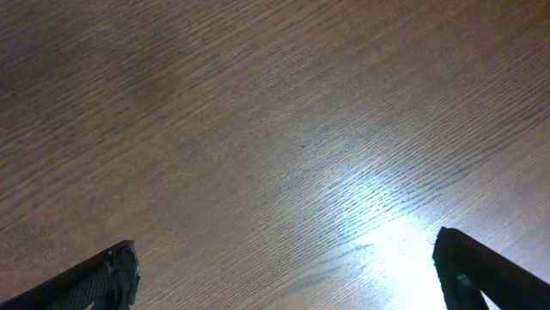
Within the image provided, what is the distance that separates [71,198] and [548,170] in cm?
39.6

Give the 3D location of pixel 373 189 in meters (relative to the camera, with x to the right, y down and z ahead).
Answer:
(0.081, 0.029, 0.223)

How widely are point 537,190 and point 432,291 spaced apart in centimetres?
13.7

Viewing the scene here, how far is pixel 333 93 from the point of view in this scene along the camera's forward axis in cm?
20.1

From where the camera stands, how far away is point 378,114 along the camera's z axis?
0.694 ft

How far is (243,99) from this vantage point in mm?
189

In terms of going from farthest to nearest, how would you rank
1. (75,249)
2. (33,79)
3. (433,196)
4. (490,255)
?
(433,196), (75,249), (33,79), (490,255)

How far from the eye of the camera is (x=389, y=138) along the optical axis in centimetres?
21.7

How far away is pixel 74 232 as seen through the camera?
7.17 inches

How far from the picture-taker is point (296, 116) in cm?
19.9

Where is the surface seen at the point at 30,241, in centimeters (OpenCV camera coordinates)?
(-15.6, 5.6, 17.7)

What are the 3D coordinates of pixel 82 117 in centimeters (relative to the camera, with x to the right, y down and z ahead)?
(-11.7, -2.2, 17.1)

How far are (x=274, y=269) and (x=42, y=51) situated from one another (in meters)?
0.210

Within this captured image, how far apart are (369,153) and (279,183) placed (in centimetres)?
7.4

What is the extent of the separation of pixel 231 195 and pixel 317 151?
70 millimetres

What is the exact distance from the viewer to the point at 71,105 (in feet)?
0.552

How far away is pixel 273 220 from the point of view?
0.210 m

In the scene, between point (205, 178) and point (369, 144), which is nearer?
point (205, 178)

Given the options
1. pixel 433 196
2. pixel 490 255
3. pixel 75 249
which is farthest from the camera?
pixel 433 196

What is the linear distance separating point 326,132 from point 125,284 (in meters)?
0.158

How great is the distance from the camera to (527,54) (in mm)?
229

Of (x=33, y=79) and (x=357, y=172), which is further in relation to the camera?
(x=357, y=172)

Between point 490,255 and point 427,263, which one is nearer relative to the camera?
point 490,255
